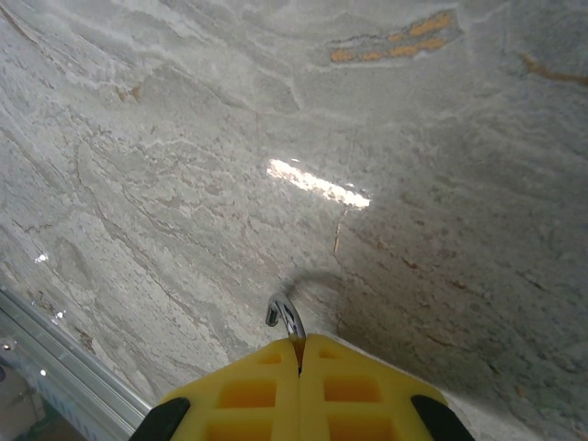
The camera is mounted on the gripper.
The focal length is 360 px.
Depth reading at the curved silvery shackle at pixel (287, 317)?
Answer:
Around 10.0 cm
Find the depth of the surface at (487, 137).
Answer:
Around 6.3 cm
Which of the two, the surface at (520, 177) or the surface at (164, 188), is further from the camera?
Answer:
The surface at (164, 188)
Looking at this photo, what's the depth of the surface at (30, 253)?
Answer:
Around 20.7 cm
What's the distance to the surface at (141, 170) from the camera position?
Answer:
Around 11.9 cm
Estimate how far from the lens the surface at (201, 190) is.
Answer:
Around 10.8 cm
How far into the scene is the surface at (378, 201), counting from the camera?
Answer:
Around 7.8 cm
